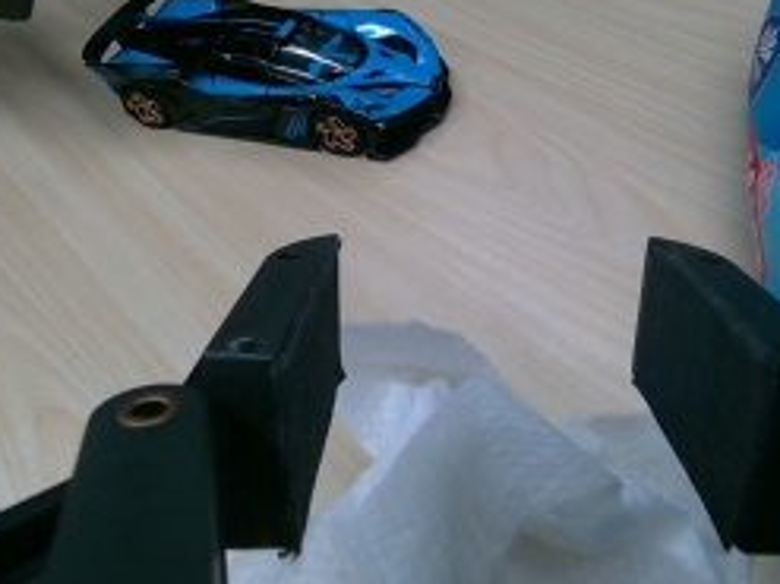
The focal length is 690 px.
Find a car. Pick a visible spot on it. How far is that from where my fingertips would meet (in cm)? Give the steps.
Where the fingertips would meet: pixel (476, 289), depth ≈ 11.2 cm
Car: pixel (228, 67), depth ≈ 27.5 cm
Forward = object depth − fingertip depth = 27.5 − 11.2 = 16.3 cm
Right of the fingertips ≈ -8.6 cm
Down from the fingertips ≈ -7.7 cm
Total distance = √(forward² + right² + down²) = √(16.3² + (-8.6)² + (-7.7)²) = 20.0 cm
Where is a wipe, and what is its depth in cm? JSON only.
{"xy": [503, 516], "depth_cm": 15.9}
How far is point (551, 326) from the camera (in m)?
0.206
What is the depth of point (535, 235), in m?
0.230
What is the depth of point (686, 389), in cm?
8.6
